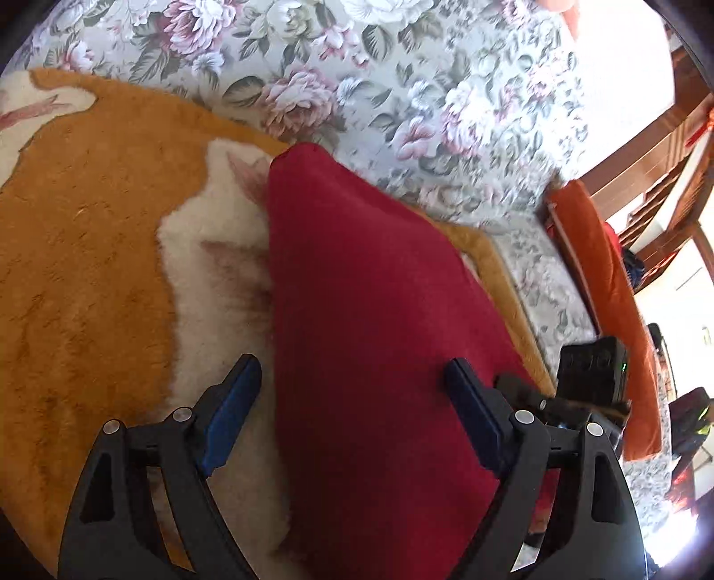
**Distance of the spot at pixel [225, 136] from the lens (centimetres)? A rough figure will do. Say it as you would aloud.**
twenty centimetres

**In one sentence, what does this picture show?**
It shows a gripper's open jaws on either side of a dark red fabric-like item, with a fuzzy blanket and flowered fabric around it.

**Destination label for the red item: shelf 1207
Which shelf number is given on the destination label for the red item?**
Shelf 1207

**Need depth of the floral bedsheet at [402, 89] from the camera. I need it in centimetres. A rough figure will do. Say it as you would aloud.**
twenty-six centimetres

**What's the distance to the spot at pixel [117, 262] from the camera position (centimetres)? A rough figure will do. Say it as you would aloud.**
nine centimetres

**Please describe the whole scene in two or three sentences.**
A gripper with dark jaws is positioned around a dark red, soft-looking item lying on a fuzzy orange-brown and cream surface. Behind it is grey fabric with a pattern of pink and white flowers. On the right there is an orange fabric item, and brown wooden structures can be seen in the background.

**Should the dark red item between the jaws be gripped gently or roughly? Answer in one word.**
Gently

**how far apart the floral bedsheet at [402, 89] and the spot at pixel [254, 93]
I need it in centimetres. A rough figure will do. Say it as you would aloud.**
seventeen centimetres

